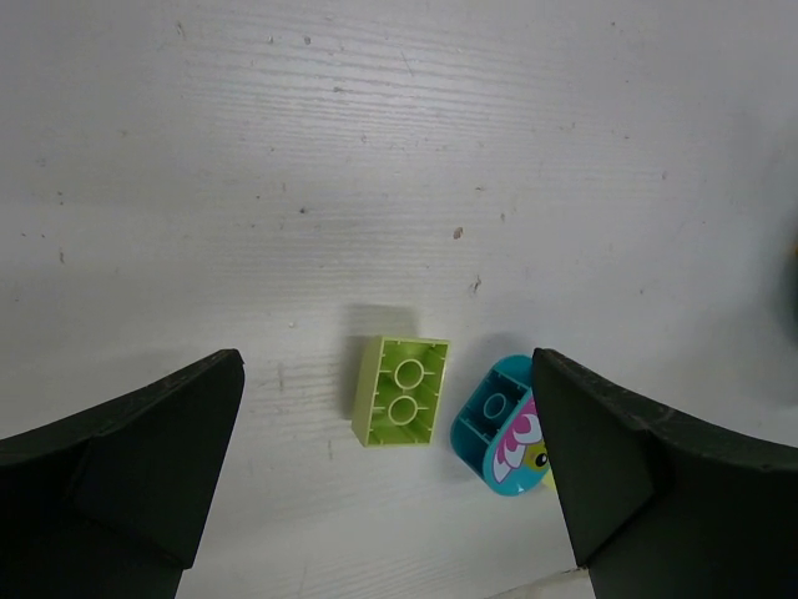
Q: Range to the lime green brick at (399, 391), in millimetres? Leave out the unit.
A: 204
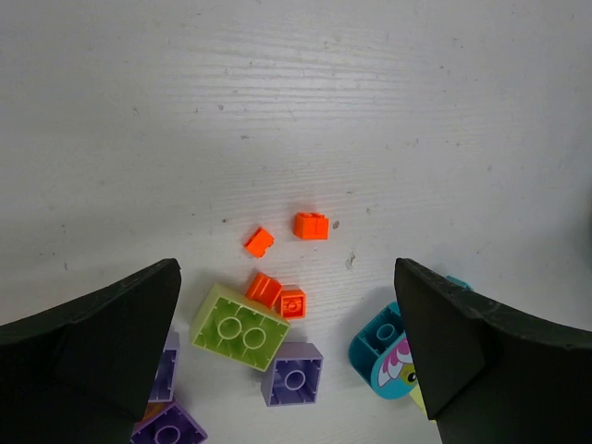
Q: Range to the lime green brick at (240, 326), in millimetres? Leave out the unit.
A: 201
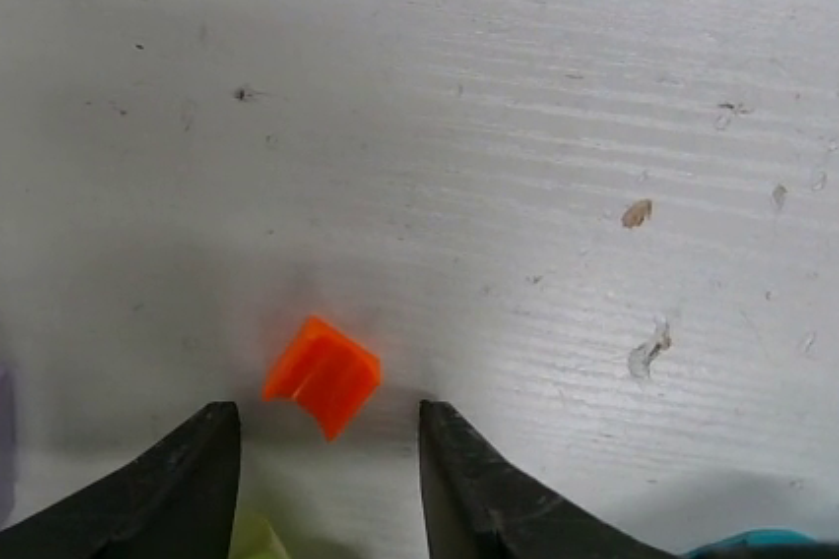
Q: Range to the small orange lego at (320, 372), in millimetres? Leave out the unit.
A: 139
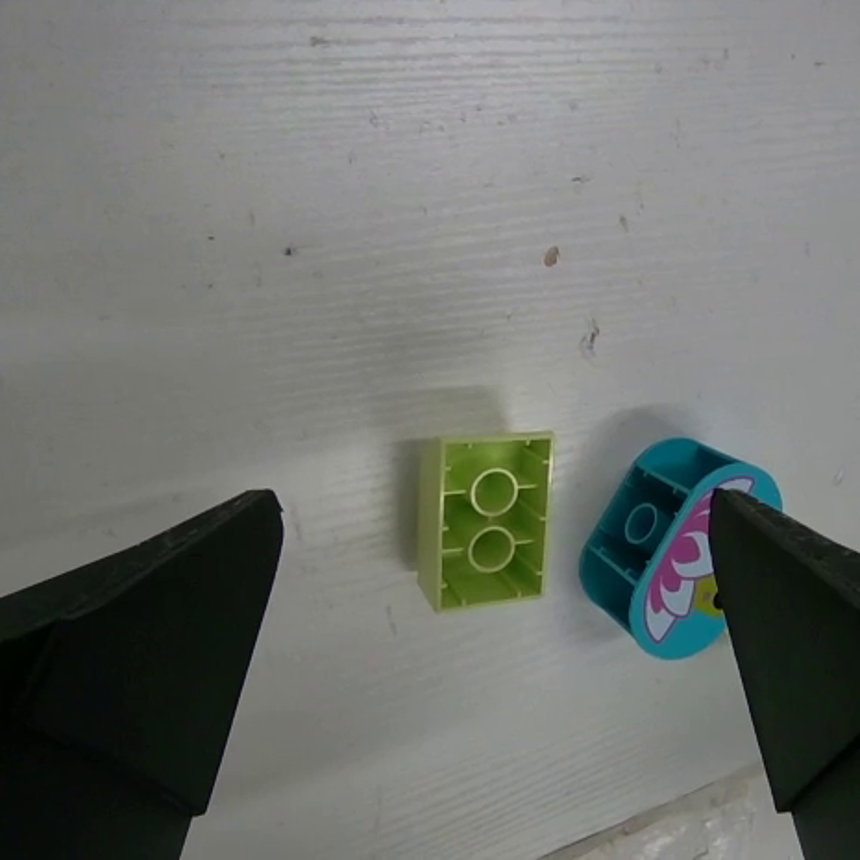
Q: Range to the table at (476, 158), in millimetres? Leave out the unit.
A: 188
